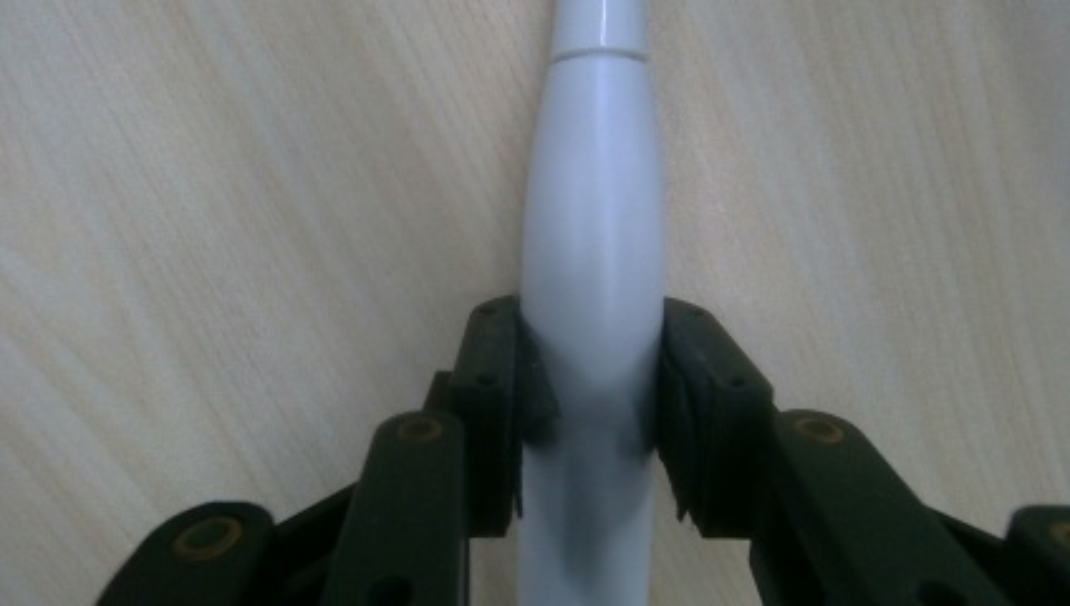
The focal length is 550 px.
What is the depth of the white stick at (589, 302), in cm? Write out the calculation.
Physical size ~ 2.1 cm
Opposite edges: (523, 302), (662, 302)
Size in pixels = 662 - 523 = 139 px
Depth = focal length * physical size / size in pixels = 550 * 2.1 / 139 = 8.3 cm
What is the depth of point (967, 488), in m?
0.124
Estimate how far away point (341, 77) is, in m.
0.101
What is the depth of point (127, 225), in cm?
10.5
